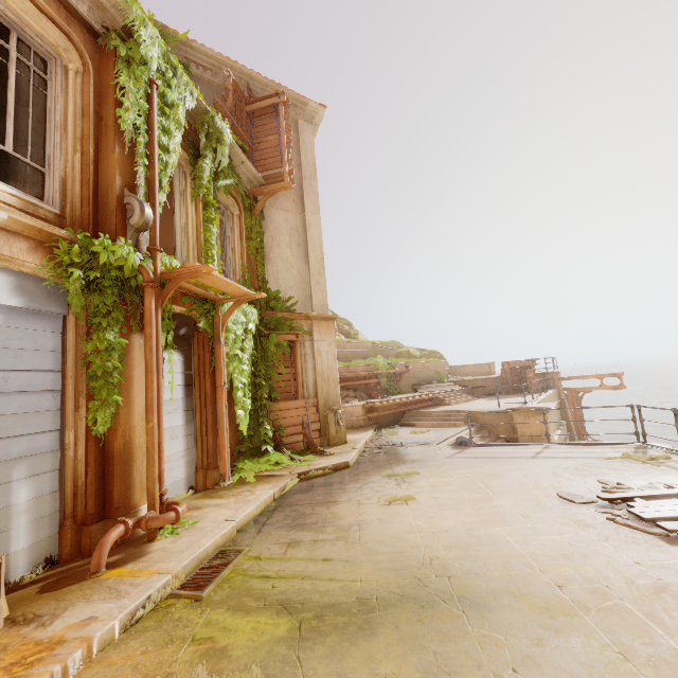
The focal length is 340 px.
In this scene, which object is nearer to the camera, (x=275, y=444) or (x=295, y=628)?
(x=295, y=628)

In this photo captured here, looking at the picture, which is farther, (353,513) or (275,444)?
(275,444)

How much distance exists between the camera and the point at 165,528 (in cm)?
544

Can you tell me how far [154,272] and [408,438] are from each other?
1025cm

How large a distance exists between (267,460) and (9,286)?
6742 millimetres

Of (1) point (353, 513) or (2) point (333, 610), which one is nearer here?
(2) point (333, 610)

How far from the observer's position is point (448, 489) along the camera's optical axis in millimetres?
6629

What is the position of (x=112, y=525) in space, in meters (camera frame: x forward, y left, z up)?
(4.97, 3.32, -2.74)

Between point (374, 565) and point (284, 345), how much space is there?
25.4ft

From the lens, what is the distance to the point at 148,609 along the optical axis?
3574 millimetres

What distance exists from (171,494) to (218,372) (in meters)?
2.73

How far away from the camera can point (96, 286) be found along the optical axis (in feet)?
17.0

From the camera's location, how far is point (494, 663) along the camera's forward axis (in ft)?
8.63

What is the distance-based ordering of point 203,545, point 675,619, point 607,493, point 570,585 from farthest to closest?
point 607,493 > point 203,545 > point 570,585 > point 675,619

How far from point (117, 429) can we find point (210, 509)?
2273 mm

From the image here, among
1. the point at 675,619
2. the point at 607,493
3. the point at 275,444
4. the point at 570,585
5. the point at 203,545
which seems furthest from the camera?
the point at 275,444

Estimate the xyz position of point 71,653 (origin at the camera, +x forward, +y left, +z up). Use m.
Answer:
(2.88, 2.27, -2.67)

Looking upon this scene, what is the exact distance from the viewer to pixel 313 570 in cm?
418

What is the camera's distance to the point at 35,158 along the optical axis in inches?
203

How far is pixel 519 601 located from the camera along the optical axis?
10.8 feet

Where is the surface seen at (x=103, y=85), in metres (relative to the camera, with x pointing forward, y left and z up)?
(5.90, 4.10, 4.41)

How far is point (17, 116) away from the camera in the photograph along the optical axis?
498cm

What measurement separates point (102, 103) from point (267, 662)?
8.21m
